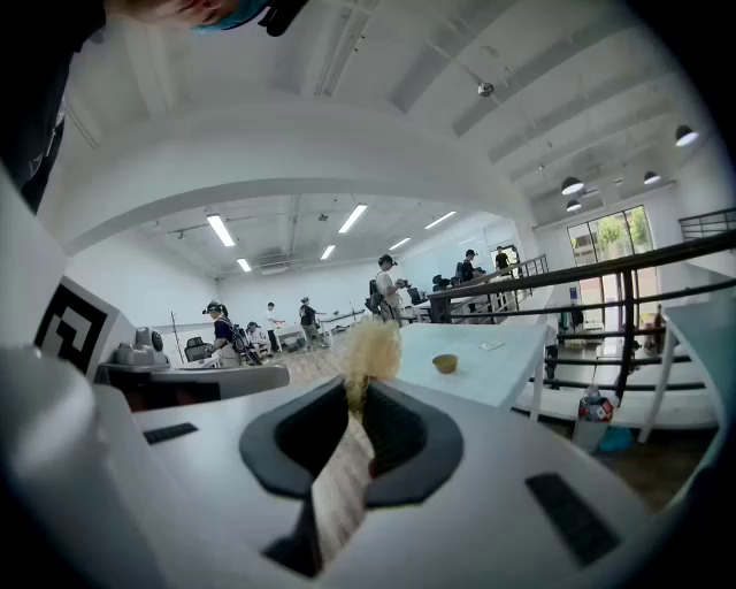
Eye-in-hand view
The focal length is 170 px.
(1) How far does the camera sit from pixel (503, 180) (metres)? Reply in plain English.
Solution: 3.28 meters or so.
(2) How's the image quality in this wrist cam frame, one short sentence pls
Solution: It's brightly lit but a bit soft, with strong fisheye distortion and dark corners.
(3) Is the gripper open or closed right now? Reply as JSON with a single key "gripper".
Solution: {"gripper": "closed"}
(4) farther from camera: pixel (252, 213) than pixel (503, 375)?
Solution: yes
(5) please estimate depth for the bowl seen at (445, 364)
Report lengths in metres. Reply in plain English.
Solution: That's 0.67 meters.
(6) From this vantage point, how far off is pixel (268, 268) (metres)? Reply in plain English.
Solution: Approximately 5.27 meters.
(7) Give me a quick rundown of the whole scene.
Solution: A fisheye view from a gripper with black jaws holding a pale, fluffy tuft, in a large white room with strip lights on the ceiling. A light-topped table with a small tan bowl is ahead, next to a dark railing. Several people are standing or working in the background, and there's a tall window on the right.
